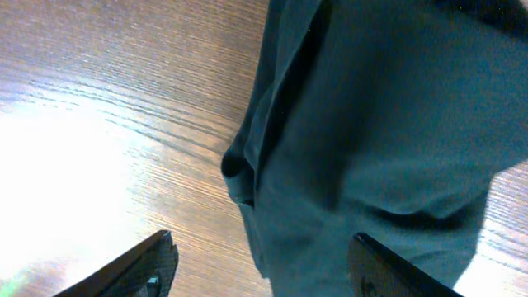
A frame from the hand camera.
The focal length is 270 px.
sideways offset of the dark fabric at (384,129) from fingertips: 67 mm right.
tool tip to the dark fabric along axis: 67 mm.
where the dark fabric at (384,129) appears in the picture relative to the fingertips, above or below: Above.
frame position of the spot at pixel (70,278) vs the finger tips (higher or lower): Lower.
